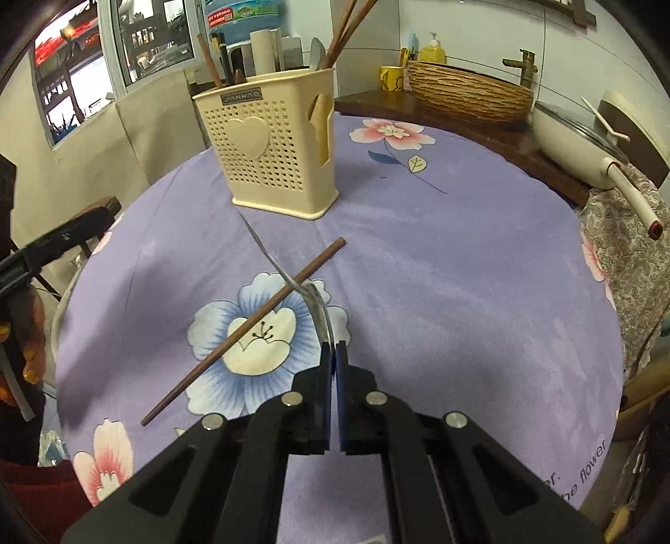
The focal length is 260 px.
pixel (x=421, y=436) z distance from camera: 6.0 centimetres
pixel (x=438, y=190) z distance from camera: 29.1 centimetres
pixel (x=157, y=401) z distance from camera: 15.6 centimetres
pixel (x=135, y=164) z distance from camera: 70.0 centimetres
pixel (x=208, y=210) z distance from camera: 30.7 centimetres
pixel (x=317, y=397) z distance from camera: 8.5 centimetres
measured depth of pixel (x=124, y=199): 73.9 centimetres
